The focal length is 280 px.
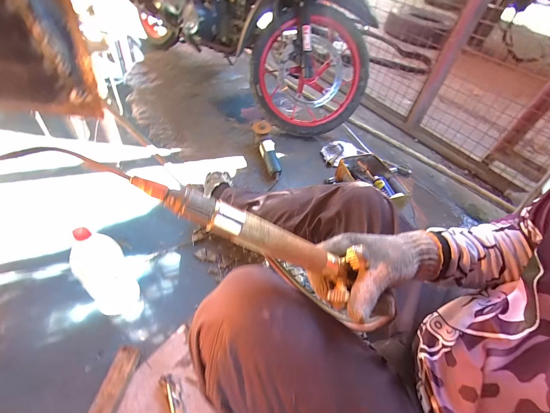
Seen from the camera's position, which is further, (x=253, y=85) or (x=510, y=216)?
(x=253, y=85)

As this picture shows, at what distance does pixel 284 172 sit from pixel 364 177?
344mm

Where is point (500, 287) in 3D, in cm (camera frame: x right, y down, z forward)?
(29.7, 10.6, 36.3)

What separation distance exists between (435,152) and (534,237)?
1241 millimetres

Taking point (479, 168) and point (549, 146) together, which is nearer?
point (549, 146)

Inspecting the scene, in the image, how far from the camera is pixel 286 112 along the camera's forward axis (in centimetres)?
157.6

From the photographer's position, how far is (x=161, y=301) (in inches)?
30.23

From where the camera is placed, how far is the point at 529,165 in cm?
121.5

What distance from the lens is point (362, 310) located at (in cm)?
26.6

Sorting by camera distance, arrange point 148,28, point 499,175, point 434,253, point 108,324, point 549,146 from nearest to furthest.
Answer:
point 434,253 → point 108,324 → point 549,146 → point 499,175 → point 148,28

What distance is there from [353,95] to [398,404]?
4.333 feet

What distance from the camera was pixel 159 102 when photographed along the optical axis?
1483 millimetres

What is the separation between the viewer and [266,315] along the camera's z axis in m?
0.27

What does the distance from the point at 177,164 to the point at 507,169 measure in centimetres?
147.8

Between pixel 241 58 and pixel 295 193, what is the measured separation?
1290 mm

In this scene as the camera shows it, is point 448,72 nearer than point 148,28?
Yes

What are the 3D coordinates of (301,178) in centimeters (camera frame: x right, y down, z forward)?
(11.2, -11.5, 114.6)

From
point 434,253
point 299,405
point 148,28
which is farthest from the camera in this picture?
point 148,28

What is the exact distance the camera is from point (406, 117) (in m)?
1.56

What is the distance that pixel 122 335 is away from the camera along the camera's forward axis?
2.279ft

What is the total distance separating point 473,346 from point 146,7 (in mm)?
2225

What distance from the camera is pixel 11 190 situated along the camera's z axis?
0.95 metres

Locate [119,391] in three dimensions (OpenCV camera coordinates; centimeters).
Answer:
(-32.0, 38.0, 56.6)
